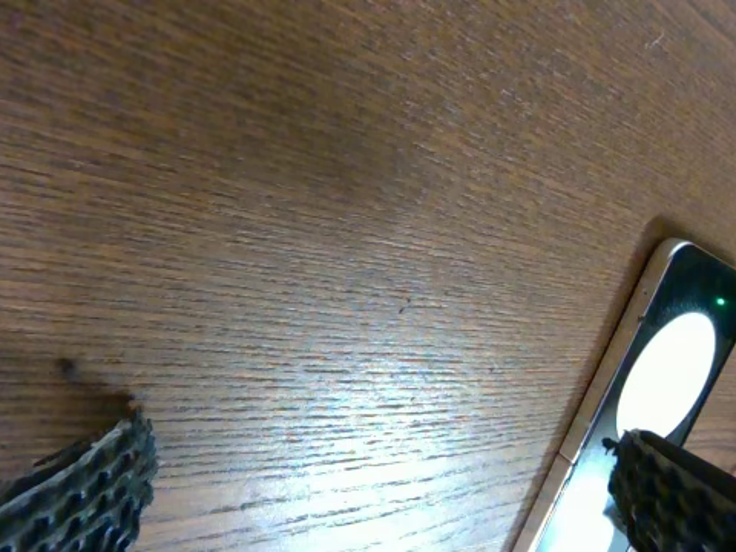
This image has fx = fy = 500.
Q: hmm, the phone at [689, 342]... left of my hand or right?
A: Right, that's it.
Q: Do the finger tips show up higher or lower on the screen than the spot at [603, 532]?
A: The finger tips are higher in the photo.
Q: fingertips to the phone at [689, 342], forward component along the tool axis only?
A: I'd say 7.9 centimetres.
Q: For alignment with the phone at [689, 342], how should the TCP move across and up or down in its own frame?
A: Shift 10.7 centimetres right and 2.7 centimetres down.
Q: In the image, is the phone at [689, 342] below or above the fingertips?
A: The phone at [689, 342] appears above the fingertips in the image.
